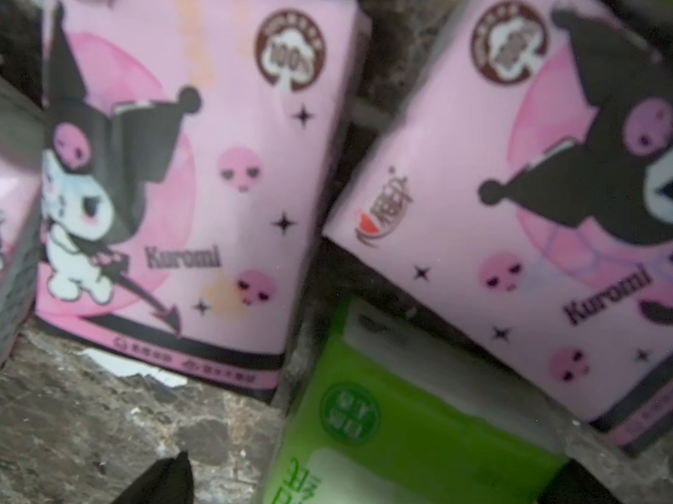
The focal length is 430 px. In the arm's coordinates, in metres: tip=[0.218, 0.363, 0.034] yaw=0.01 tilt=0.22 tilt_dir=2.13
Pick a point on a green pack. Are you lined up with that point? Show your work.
Green pack: pixel (383, 497)
Spot straight below the gripper: (362, 472)
Gap right in the picture ≈ 0.005 m
Gap up in the picture ≈ 0.002 m
Picture right, in the arm's axes = (cos(yaw), sin(yaw)) = (cos(0.01), sin(0.01)) = (1.000, 0.010)
Picture up, in the arm's axes = (-sin(yaw), cos(yaw)) = (-0.010, 1.000)
Move = gap right × picture right + gap up × picture up = 0.005 × (1.000, 0.010) + 0.002 × (-0.010, 1.000) = (0.005, 0.002) m
Target = tip + move = (0.218, 0.363) + (0.005, 0.002) = (0.223, 0.365) m
Length of the move = √(0.005² + 0.002²) = 0.005 m
Lined up (within 0.02 m)? 0.005 < 0.02, so yes
